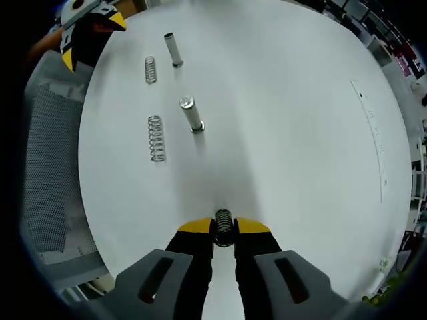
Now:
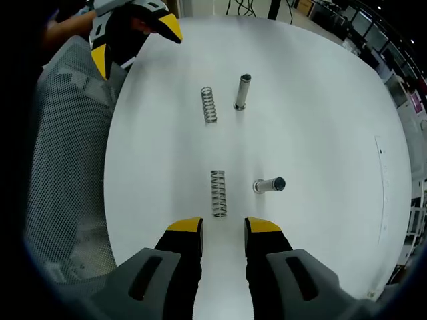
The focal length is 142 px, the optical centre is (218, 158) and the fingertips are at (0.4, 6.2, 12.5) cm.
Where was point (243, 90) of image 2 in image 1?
[170, 47]
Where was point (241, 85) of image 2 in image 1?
[166, 43]
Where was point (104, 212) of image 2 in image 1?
[81, 198]
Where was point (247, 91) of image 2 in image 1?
[176, 47]
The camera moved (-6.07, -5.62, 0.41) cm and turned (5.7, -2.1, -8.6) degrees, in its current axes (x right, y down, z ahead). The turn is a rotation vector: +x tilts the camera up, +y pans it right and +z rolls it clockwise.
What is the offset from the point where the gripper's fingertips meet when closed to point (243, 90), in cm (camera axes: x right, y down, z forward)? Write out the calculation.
In image 1: (170, 47)
Lens distortion: too large to triangulate
Depth: about 14.4 cm
Right of the camera: about 2.8 cm
Down from the camera: about -7.7 cm
From the fingertips = (right, down, depth) - fingertips = (2.8, -7.7, 14.4) - (0.4, 6.2, 12.5) = (2.4, -13.9, 1.9) cm
Between the fingers? no
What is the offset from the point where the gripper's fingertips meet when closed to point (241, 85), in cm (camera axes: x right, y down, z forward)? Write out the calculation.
In image 1: (166, 43)
Lens distortion: too large to triangulate
Depth: about 13.6 cm
Right of the camera: about 2.4 cm
Down from the camera: about -7.9 cm
From the fingertips = (right, down, depth) - fingertips = (2.4, -7.9, 13.6) - (0.4, 6.2, 12.5) = (2.0, -14.1, 1.1) cm
Between the fingers? no
